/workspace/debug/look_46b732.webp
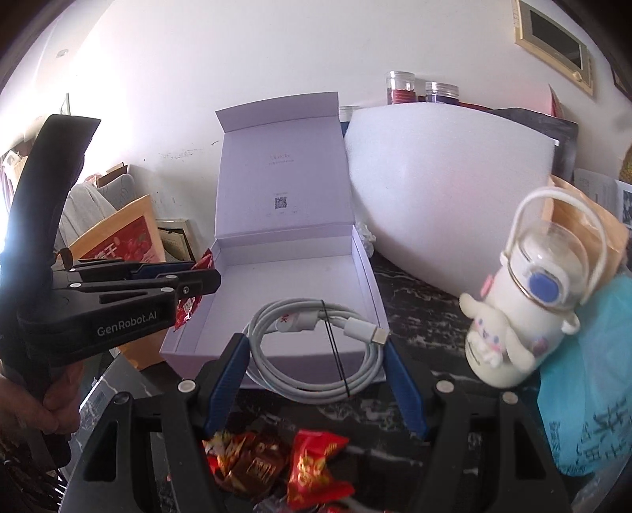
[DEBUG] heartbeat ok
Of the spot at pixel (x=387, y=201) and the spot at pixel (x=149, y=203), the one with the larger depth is the spot at pixel (x=387, y=201).
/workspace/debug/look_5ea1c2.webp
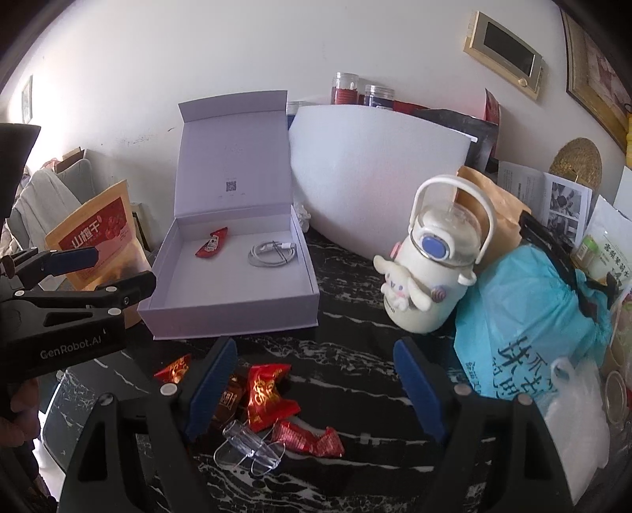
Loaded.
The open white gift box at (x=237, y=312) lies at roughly 26.1cm from the camera.
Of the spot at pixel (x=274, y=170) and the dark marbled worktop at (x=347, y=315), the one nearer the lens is the dark marbled worktop at (x=347, y=315).
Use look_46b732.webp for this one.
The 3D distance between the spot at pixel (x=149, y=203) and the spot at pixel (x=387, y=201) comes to 31.0cm.
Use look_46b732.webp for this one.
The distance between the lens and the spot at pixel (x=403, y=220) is 31.6cm.
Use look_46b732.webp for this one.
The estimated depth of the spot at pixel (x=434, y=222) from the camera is 28.1cm.
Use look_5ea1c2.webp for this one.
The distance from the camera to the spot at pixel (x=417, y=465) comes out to 17.3cm.
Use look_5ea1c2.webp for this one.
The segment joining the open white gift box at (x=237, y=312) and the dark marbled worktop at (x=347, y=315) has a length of 14.4cm.
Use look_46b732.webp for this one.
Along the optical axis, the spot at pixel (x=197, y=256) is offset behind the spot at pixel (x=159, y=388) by 73.8cm.
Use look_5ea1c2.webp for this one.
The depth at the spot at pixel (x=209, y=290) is 33.6cm.
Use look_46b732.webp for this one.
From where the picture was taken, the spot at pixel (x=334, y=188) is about 36.3cm away.
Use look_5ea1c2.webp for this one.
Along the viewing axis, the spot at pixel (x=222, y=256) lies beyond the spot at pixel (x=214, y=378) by 30.9cm.
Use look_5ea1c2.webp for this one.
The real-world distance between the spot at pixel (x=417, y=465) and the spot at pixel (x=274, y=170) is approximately 49.0cm.
